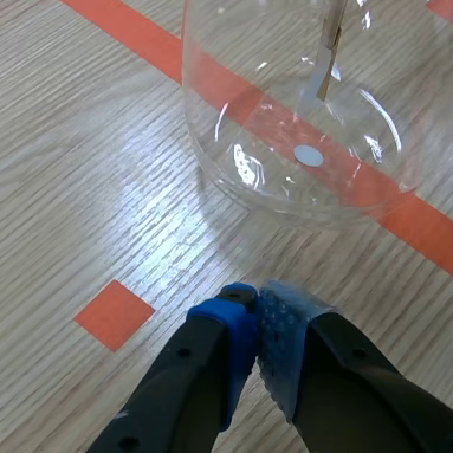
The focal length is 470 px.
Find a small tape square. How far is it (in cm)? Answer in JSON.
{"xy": [116, 314], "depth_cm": 15.9}
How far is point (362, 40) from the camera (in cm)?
21.0
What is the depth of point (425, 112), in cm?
19.2
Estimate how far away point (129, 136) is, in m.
0.191
